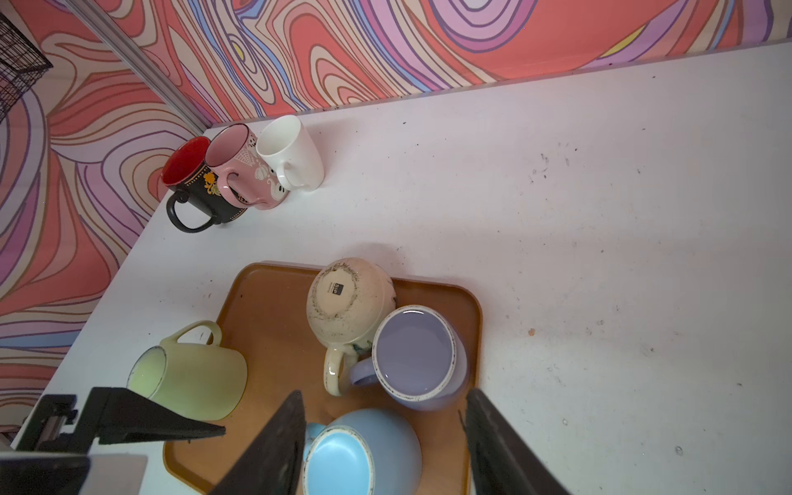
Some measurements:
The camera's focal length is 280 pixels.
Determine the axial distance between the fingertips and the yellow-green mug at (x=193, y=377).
16.0cm.
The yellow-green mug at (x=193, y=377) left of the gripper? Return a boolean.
True
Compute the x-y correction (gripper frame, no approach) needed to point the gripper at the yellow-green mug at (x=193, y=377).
22.2cm left; 18.2cm down.
